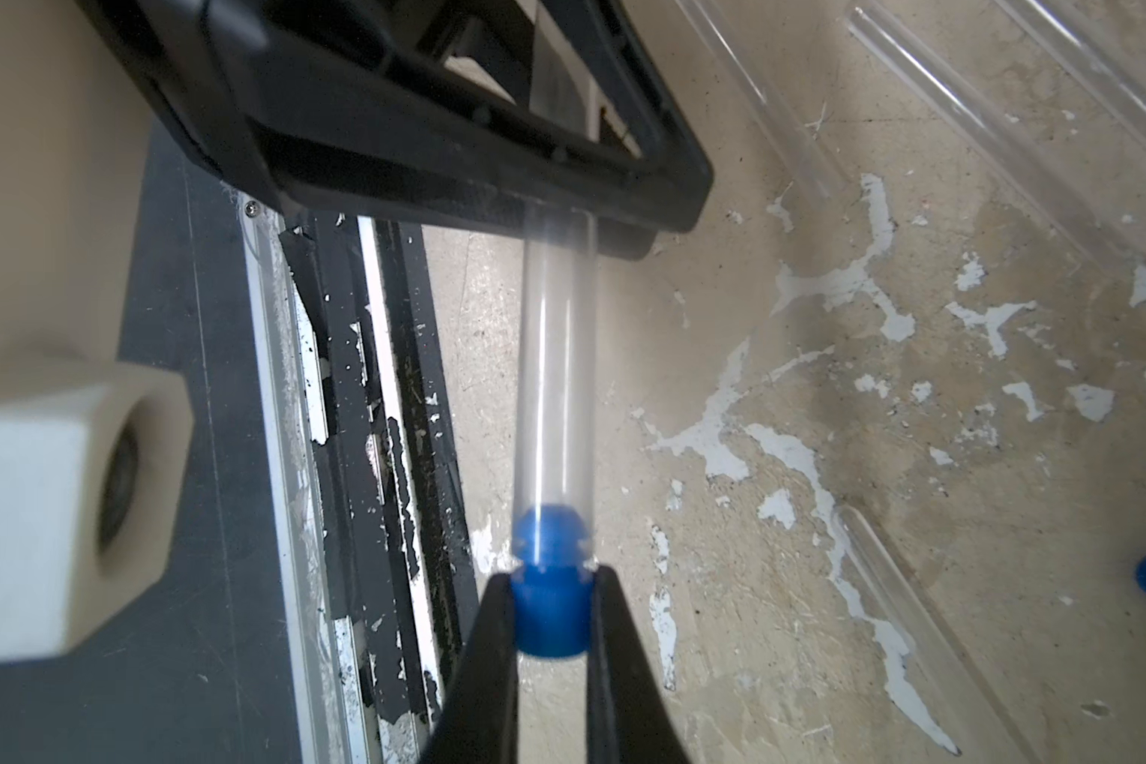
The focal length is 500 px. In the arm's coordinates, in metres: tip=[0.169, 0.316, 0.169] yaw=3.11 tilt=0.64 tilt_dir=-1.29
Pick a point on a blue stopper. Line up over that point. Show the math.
Blue stopper: pixel (551, 595)
Where the gripper would land: (547, 599)
Error right in the picture: about 0.003 m
Error up in the picture: about 0.005 m
Picture right, in the arm's axes = (cos(yaw), sin(yaw)) = (cos(3.11), sin(3.11)) = (-1.000, 0.032)
Picture up, in the arm's axes = (-sin(yaw), cos(yaw)) = (-0.032, -1.000)
Move = error right * picture right + error up * picture up = 0.003 * (-1.000, 0.032) + 0.005 * (-0.032, -1.000) = (-0.003, -0.005) m
Goal = tip + move = (0.169, 0.316) + (-0.003, -0.005) = (0.166, 0.311) m
Distance to move = sqrt((-0.003)^2 + (-0.005)^2) = 0.006 m
Already lined up (within 0.02 m)? 0.006 < 0.02, so yes
